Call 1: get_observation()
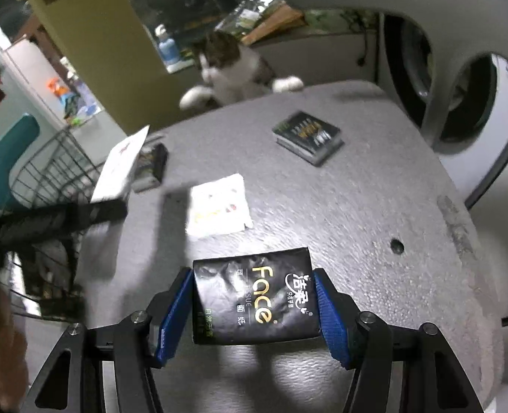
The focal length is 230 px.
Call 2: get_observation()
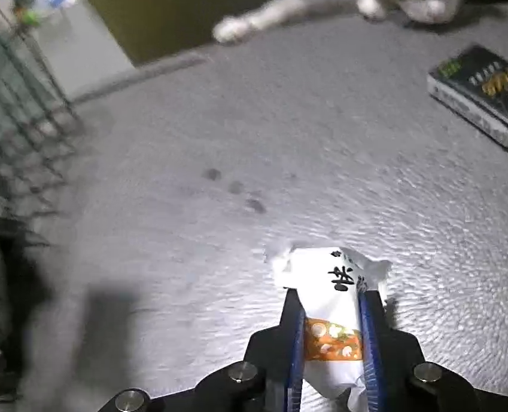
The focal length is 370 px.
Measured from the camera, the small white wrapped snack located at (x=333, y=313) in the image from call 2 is 10.2 centimetres away.
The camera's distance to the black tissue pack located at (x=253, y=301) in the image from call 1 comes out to 10.0 centimetres.
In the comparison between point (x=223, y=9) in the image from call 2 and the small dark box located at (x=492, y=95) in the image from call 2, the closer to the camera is the small dark box located at (x=492, y=95) in the image from call 2.
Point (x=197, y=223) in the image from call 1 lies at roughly 22.9 centimetres from the camera.
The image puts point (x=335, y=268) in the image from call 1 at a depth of 17.6 centimetres.
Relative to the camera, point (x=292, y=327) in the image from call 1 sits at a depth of 9.3 centimetres.
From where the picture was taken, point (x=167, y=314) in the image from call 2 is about 19.1 centimetres away.
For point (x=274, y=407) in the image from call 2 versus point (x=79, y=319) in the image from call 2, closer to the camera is point (x=274, y=407) in the image from call 2.
